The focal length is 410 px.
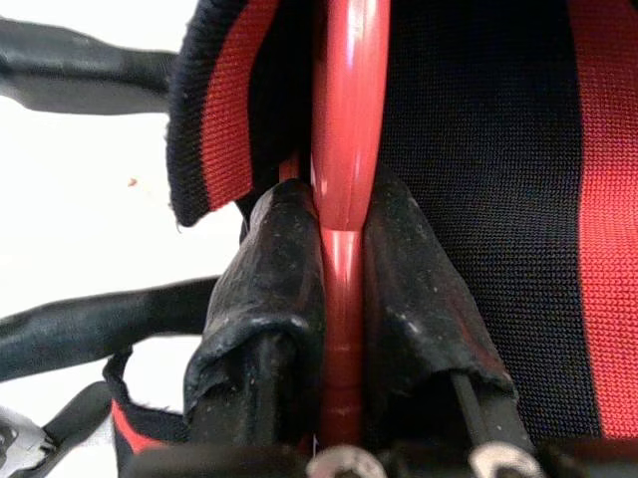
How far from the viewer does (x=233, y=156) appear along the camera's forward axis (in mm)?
71

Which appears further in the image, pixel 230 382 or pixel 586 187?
pixel 586 187

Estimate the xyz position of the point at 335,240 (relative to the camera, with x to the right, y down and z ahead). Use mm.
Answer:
(3, 2, 65)

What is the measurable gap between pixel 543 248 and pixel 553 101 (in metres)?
0.035

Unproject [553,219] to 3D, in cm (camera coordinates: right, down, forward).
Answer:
(5.2, -0.2, 8.7)

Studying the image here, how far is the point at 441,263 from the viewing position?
0.061m

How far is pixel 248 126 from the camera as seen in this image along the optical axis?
71mm

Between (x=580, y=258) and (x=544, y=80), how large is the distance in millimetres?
42

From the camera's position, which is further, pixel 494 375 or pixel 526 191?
pixel 526 191

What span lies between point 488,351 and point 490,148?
5.6cm

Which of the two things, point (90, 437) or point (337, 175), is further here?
point (90, 437)

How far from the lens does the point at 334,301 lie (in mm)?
65

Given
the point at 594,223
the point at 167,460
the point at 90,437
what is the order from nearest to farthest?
the point at 167,460, the point at 594,223, the point at 90,437

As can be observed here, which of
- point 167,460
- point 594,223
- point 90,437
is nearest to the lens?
point 167,460

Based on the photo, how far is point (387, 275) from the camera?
0.192 feet

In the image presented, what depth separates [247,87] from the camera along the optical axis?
0.066 metres

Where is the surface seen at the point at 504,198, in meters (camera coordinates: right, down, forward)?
(0.043, -0.007, 0.091)

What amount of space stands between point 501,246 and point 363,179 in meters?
0.043

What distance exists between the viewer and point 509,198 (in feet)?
0.298

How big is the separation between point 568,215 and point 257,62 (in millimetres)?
73

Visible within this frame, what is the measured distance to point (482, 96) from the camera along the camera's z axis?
0.096m

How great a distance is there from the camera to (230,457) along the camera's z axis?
51mm

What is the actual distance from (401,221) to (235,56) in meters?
0.036
